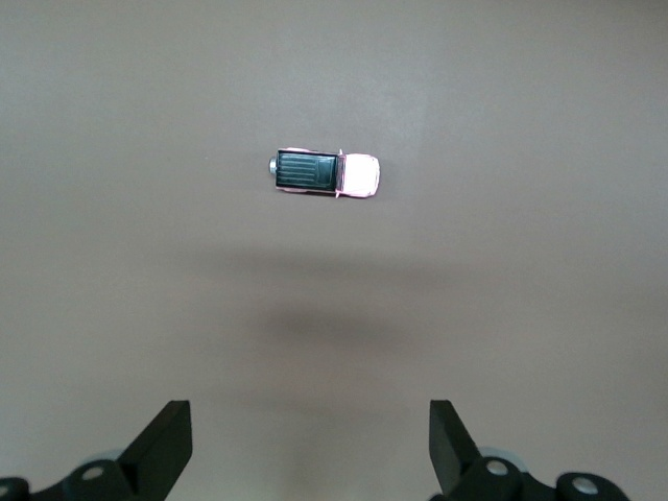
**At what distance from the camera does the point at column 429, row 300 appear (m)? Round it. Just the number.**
0.54

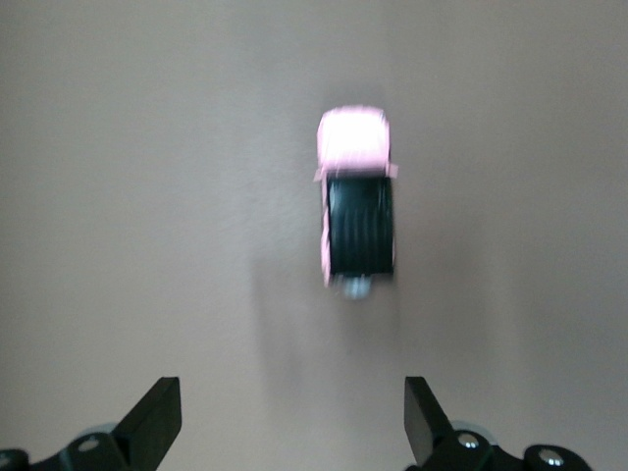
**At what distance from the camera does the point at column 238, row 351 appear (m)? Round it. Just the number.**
0.29

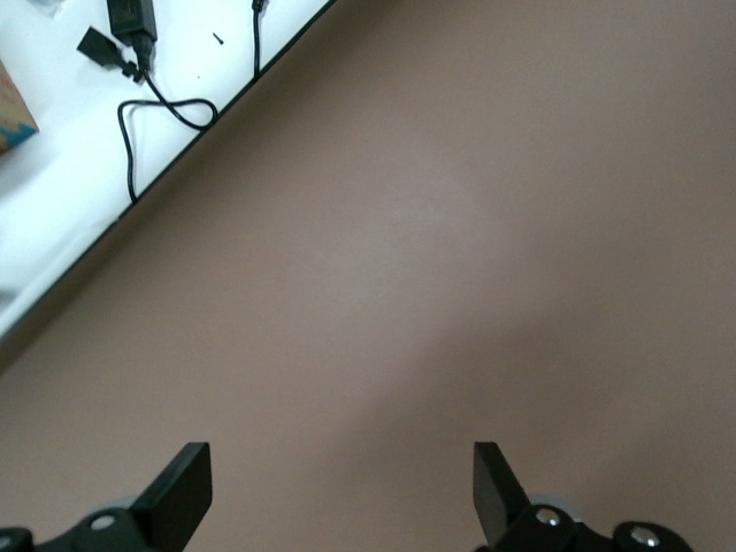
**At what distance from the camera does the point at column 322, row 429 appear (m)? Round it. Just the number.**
0.53

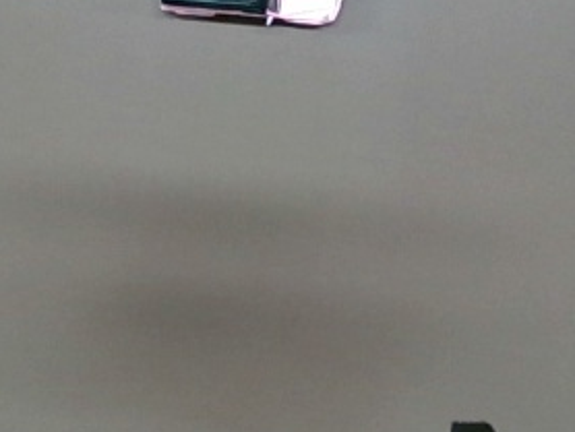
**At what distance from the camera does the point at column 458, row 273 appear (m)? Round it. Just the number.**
0.61

